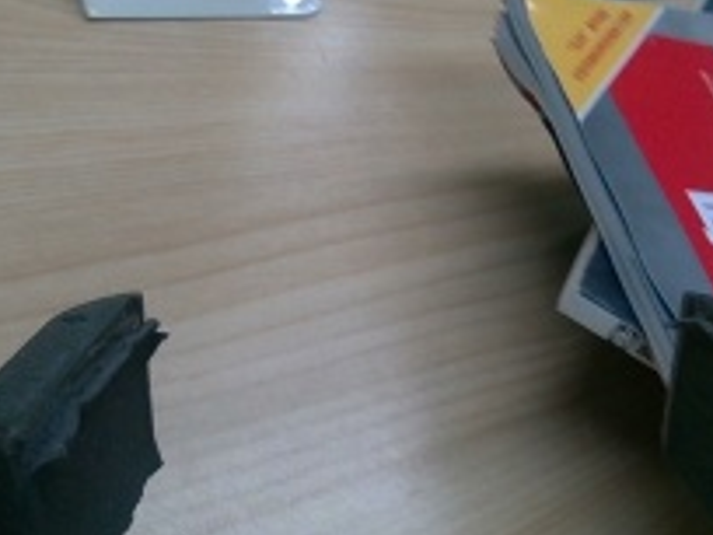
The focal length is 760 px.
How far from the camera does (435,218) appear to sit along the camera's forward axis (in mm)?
237

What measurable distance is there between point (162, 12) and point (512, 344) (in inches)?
6.16

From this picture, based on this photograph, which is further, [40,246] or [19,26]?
[19,26]

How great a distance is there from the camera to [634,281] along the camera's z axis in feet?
0.53

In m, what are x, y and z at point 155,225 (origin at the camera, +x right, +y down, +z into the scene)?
(-0.055, -0.011, 0.206)

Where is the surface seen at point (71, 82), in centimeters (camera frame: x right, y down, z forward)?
(-8.5, -5.5, 22.6)

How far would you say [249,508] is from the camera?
169 mm

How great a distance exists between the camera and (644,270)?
0.16 metres

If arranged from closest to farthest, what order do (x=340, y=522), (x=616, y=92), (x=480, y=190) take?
(x=340, y=522), (x=616, y=92), (x=480, y=190)

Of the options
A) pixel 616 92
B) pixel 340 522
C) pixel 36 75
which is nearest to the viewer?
pixel 340 522

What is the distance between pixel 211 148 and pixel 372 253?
0.06 metres

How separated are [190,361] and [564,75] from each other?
0.12 metres

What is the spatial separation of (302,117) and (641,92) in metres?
0.10

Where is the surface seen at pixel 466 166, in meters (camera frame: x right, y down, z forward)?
(0.036, -0.033, 0.255)

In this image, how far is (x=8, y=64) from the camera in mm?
222

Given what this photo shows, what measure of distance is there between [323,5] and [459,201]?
95mm

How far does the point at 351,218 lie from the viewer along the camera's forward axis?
227 millimetres

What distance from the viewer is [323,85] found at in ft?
0.84

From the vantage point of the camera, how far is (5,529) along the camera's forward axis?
63 mm

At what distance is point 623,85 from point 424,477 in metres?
0.11

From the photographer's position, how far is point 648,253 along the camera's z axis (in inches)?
6.49

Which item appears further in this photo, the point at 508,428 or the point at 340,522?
the point at 508,428

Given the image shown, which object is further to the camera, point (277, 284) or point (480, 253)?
point (480, 253)
